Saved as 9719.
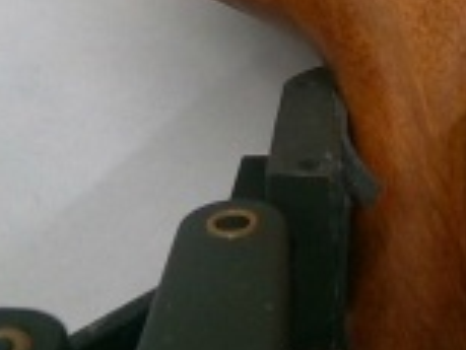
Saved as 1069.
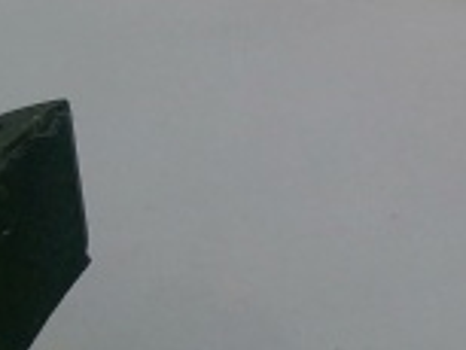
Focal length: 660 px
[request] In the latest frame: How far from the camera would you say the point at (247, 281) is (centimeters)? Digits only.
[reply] 18.6
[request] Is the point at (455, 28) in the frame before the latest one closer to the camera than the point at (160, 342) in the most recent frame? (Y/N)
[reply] Y
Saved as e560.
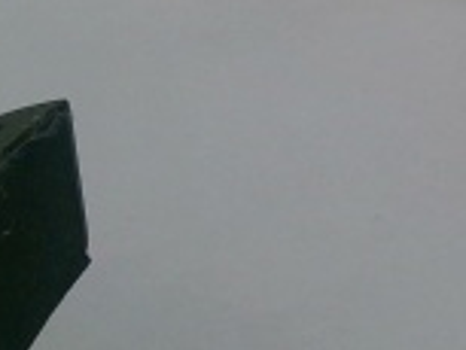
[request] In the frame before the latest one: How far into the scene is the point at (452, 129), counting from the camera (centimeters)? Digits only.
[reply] 24.1
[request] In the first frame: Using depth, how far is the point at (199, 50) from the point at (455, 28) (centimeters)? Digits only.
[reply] 6.6
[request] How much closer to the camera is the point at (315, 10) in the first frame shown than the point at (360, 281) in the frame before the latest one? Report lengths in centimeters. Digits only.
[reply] 10.3
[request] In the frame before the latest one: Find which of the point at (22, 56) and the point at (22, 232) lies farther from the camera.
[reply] point at (22, 56)
